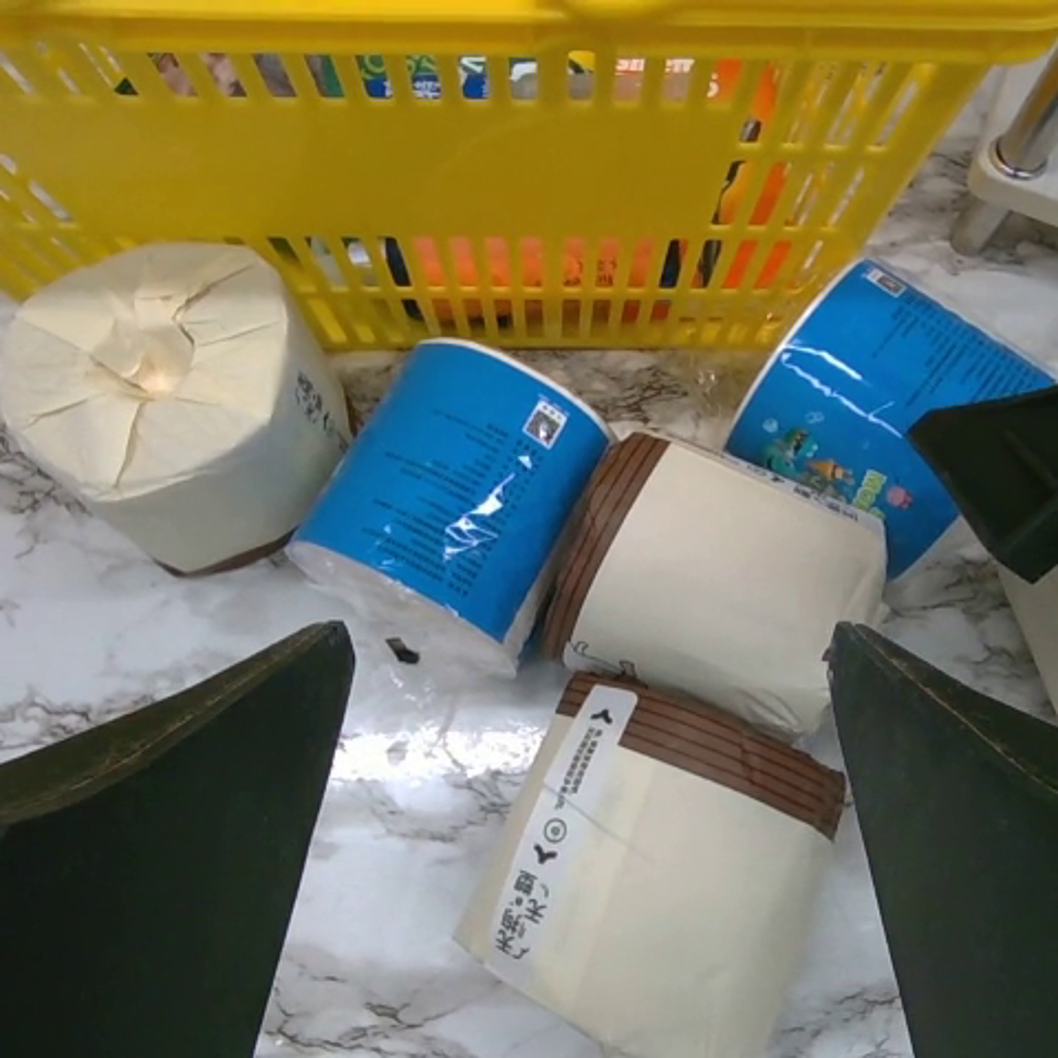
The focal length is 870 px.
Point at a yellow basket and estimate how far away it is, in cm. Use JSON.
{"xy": [657, 175], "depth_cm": 31.8}
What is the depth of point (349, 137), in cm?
29.4
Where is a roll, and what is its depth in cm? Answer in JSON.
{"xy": [168, 384], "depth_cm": 33.5}
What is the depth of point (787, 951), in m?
0.291
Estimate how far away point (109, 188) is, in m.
0.316
